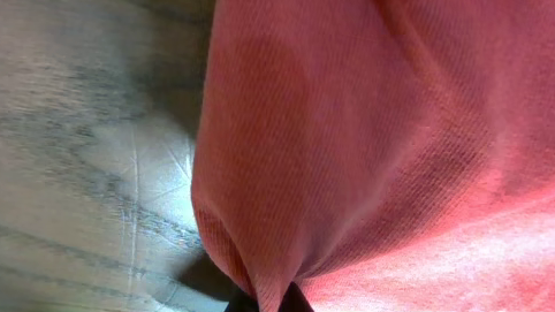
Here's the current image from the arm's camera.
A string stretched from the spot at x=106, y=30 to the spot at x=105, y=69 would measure 0.009 metres.
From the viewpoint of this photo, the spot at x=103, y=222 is 0.104 metres away.
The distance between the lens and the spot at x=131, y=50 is 0.081 metres.
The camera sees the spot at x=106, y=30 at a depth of 0.078 metres.
